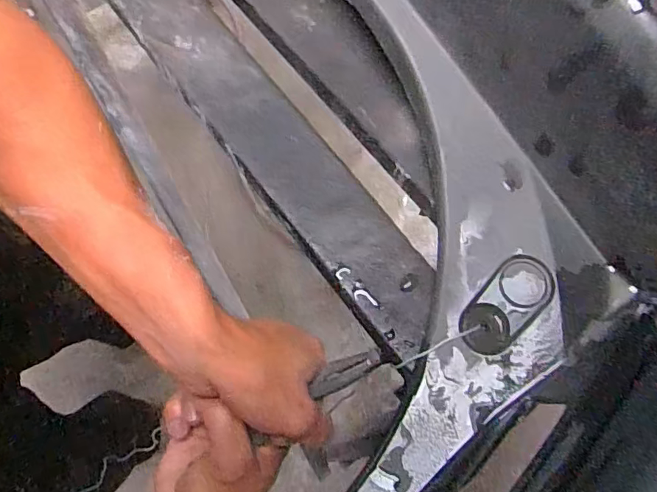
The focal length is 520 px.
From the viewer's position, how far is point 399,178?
13.16 inches

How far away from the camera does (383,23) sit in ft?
1.039

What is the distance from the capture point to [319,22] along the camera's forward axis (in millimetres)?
359

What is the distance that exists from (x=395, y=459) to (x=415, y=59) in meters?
0.225

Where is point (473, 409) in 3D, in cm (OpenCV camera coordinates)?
(7.5, 8.4, 27.0)

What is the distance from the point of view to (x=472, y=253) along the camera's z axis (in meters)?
0.294

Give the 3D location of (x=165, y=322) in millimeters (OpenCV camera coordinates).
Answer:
(-88, 41, 283)

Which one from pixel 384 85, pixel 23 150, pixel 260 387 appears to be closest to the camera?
pixel 23 150

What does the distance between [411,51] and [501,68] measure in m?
0.055

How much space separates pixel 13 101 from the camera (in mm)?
253

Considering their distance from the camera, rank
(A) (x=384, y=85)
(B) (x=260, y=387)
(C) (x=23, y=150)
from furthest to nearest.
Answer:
(A) (x=384, y=85), (B) (x=260, y=387), (C) (x=23, y=150)

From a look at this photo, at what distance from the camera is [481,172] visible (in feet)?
0.986

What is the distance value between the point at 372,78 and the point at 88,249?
20.1 centimetres

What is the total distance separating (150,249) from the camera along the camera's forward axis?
0.916ft

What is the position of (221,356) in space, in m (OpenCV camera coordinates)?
(-0.058, 0.060, 0.282)

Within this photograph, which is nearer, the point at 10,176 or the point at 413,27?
the point at 10,176

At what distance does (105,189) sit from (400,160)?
17.1 cm

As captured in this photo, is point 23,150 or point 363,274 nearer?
point 23,150

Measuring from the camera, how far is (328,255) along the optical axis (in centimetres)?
30.7

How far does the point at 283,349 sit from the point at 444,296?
10.0cm

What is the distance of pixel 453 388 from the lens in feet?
0.904

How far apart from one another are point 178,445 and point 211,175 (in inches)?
40.61

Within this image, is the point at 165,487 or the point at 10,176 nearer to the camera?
the point at 10,176
